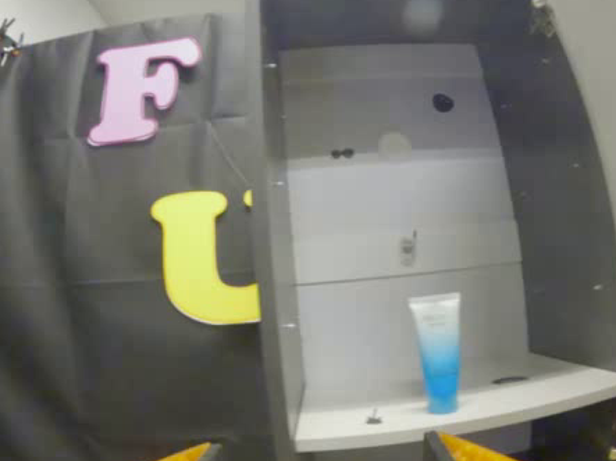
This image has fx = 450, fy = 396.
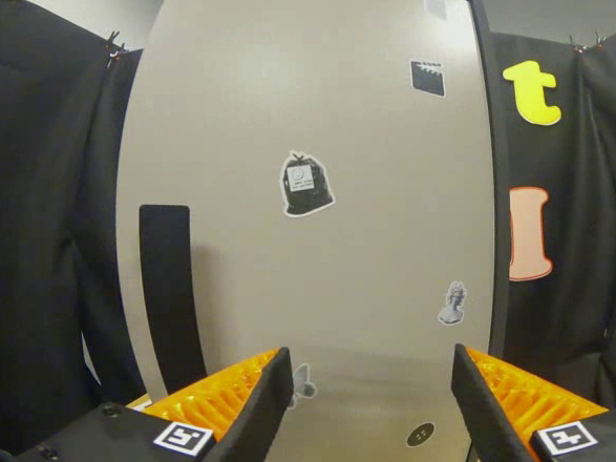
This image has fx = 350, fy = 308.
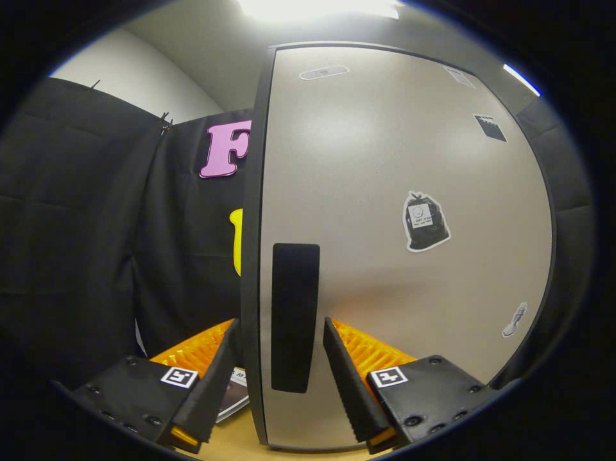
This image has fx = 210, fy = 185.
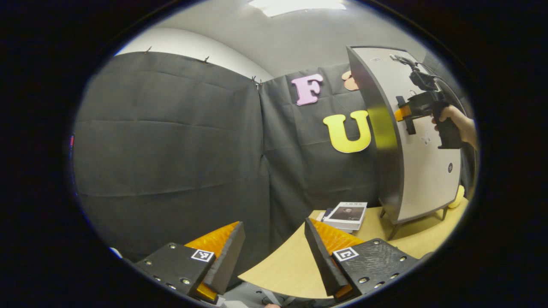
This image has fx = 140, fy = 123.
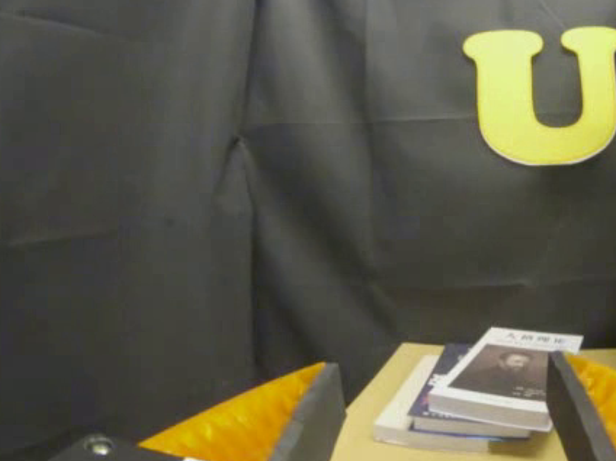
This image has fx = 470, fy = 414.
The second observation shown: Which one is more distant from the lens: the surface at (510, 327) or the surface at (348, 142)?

The surface at (510, 327).

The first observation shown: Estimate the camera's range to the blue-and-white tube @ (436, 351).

0.415 meters.

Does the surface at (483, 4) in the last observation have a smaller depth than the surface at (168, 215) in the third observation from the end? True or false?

False.

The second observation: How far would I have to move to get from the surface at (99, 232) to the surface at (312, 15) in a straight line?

0.984 meters.

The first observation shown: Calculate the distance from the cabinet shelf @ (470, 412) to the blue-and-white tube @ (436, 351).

0.086 meters.

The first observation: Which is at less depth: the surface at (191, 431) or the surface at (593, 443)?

The surface at (593, 443).

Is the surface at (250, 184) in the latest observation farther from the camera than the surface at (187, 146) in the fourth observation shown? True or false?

True.

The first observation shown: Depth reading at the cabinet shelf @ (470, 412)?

0.397 meters.

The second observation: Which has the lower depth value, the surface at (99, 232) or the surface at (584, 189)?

The surface at (584, 189).

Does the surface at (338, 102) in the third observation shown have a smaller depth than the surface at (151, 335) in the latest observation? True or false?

True.

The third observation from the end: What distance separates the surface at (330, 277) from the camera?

0.145 meters.

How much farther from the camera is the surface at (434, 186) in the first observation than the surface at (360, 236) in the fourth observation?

0.278 meters.

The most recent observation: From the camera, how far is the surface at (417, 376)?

0.774 meters.

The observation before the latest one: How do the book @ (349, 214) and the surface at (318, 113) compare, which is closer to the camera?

The book @ (349, 214).

